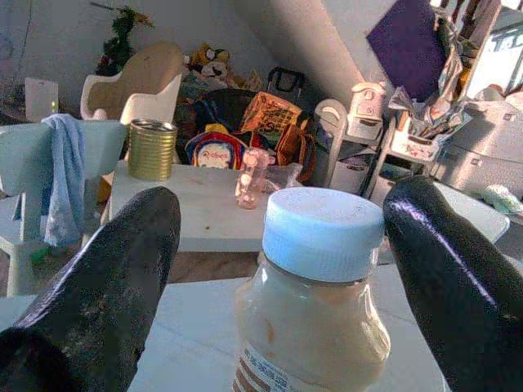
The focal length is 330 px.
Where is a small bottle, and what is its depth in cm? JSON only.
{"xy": [315, 310], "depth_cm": 8.8}
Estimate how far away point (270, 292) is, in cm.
9.2
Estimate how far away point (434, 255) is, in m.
0.072
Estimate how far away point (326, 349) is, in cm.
8.9
